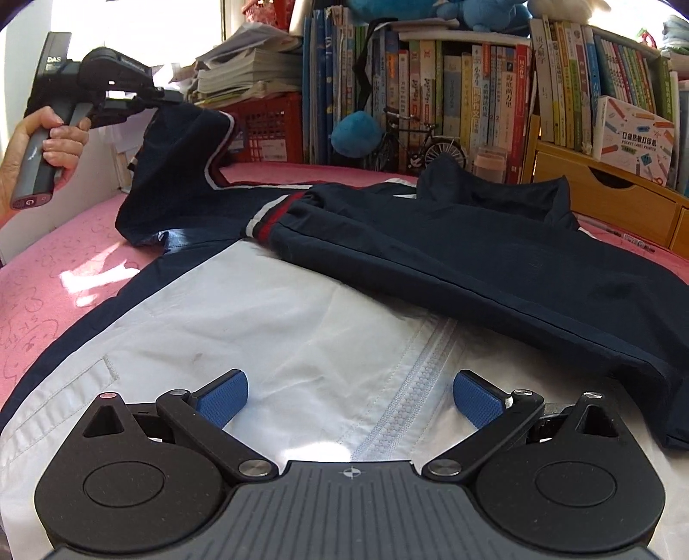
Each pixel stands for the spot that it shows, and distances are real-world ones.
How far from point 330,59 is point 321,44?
0.120 ft

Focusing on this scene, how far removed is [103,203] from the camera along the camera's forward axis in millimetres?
500

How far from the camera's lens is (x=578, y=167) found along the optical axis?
32.7 cm

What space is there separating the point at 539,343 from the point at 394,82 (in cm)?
46.1

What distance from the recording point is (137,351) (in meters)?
0.151

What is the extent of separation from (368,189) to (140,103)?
0.277 meters

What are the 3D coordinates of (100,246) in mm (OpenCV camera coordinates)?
(-326, -65, 321)

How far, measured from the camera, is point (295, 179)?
0.458 metres

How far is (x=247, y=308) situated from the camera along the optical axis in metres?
0.183

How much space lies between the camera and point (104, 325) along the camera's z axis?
185mm

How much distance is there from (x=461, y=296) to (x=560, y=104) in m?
0.429

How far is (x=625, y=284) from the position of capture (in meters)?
0.180

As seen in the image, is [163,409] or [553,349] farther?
[553,349]

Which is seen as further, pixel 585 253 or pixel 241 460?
pixel 585 253

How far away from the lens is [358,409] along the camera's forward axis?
140mm

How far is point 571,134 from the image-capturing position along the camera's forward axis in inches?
14.10

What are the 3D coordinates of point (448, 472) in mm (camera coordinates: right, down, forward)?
(19, 35, 55)

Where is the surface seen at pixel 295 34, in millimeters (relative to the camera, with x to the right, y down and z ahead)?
(-95, -440, 405)

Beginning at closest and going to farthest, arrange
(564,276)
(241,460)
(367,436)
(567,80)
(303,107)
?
(241,460) < (367,436) < (564,276) < (567,80) < (303,107)

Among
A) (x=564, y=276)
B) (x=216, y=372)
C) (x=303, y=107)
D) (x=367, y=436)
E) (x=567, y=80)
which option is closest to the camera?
(x=367, y=436)

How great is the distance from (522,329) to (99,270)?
0.379m

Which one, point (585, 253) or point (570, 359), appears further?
point (585, 253)

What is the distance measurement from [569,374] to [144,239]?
0.386 m
